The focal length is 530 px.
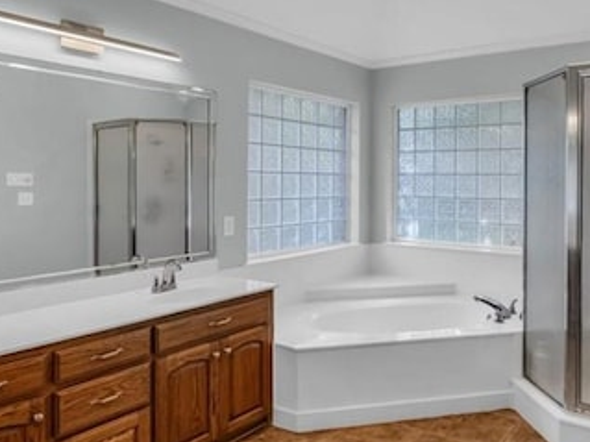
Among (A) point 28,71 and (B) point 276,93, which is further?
(B) point 276,93

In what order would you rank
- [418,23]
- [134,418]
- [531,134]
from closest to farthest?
1. [134,418]
2. [531,134]
3. [418,23]

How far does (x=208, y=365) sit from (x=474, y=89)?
279 centimetres

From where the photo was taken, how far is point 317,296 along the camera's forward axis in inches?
158

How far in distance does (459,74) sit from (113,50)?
2.50m

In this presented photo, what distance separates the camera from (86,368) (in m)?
2.38

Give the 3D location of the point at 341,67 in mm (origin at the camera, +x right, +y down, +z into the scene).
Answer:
(408, -1283, 4307)

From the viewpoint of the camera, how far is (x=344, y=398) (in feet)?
10.1

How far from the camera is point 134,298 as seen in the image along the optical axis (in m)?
2.96

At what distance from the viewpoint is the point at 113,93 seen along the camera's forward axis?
298 cm

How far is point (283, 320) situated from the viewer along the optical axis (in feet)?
12.0

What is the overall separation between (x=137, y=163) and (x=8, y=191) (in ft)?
2.09

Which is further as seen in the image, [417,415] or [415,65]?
[415,65]

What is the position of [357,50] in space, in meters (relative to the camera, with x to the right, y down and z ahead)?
(0.54, -1.42, 4.28)

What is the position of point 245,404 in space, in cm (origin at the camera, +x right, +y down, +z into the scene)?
(-23, 97, 300)

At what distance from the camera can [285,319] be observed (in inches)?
146

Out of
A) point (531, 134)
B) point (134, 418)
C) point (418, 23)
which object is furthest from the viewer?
point (418, 23)

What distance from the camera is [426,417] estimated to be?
3.09 meters

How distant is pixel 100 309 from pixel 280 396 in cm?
109

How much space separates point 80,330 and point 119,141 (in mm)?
1074

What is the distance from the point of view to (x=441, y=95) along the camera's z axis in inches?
163

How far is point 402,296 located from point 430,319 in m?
0.30

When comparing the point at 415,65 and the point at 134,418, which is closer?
the point at 134,418
